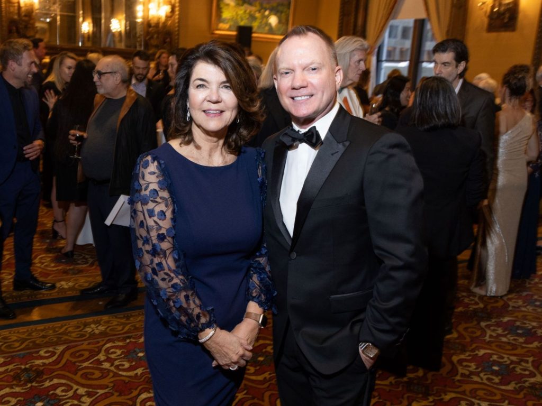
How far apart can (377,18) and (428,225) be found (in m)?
8.94

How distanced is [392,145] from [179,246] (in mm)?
744

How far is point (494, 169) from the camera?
450cm

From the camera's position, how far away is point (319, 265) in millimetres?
1633

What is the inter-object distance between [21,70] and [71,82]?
0.49m

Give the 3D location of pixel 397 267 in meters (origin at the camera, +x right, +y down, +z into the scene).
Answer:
(0.38, 0.20, 1.57)

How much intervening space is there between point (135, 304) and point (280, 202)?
2.63 metres

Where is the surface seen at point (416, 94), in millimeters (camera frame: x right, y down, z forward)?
(840, -627, 2996)

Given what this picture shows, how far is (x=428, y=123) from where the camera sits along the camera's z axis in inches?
115

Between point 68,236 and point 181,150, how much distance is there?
11.5 feet

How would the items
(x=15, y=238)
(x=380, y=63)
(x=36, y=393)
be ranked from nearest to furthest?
(x=36, y=393) < (x=15, y=238) < (x=380, y=63)

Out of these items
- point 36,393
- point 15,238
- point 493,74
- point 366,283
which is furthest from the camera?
point 493,74

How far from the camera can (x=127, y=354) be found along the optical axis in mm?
3242

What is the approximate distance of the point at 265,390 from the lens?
2.91 metres

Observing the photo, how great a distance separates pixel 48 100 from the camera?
528cm

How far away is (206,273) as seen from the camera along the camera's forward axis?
1.74m

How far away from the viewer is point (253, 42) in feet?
41.8

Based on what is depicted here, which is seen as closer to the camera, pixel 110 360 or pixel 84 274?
pixel 110 360

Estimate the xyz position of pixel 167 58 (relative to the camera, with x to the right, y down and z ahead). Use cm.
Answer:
(-158, -221, 795)

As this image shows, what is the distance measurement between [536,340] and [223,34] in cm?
1025

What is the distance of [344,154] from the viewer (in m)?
1.60

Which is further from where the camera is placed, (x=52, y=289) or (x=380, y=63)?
(x=380, y=63)

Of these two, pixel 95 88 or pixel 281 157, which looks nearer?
pixel 281 157
